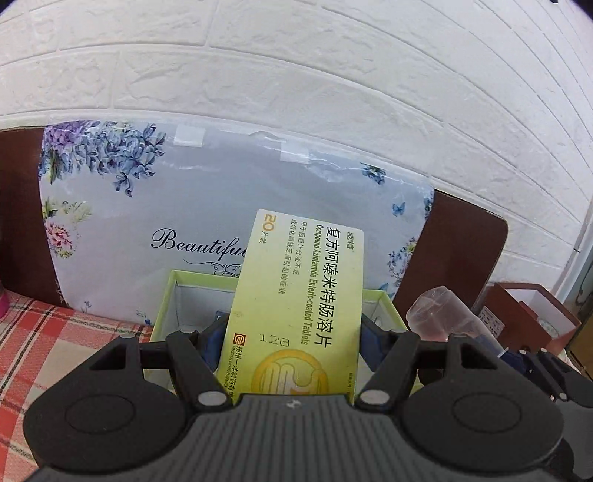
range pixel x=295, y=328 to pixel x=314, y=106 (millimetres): 232
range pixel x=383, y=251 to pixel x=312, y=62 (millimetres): 236
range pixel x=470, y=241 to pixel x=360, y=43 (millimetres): 315
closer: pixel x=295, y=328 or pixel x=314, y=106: pixel x=295, y=328
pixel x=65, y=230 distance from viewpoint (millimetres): 242
